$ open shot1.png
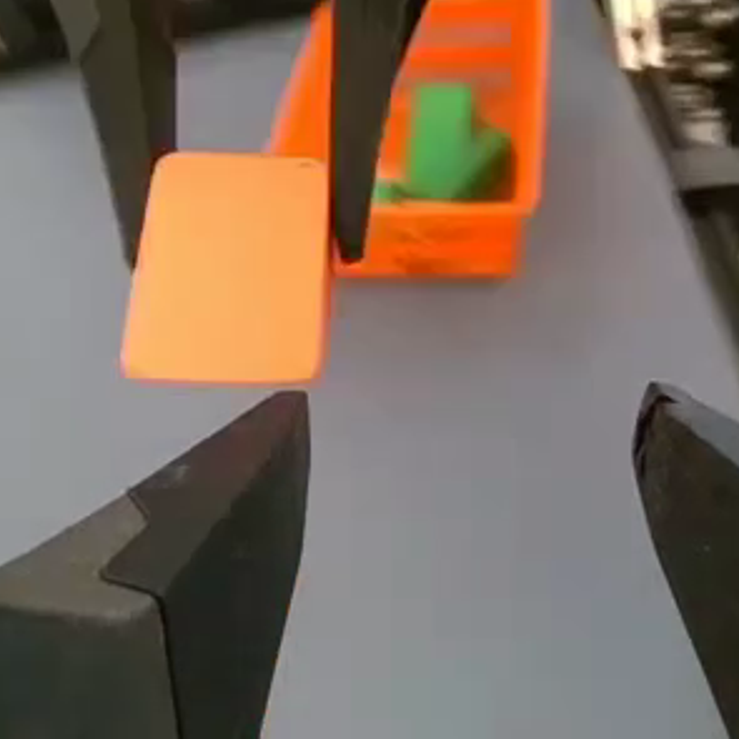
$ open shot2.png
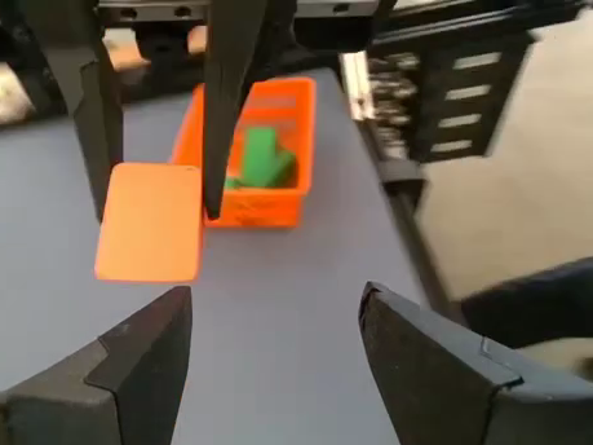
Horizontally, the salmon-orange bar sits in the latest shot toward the left.
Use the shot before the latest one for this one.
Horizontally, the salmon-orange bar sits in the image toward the left.
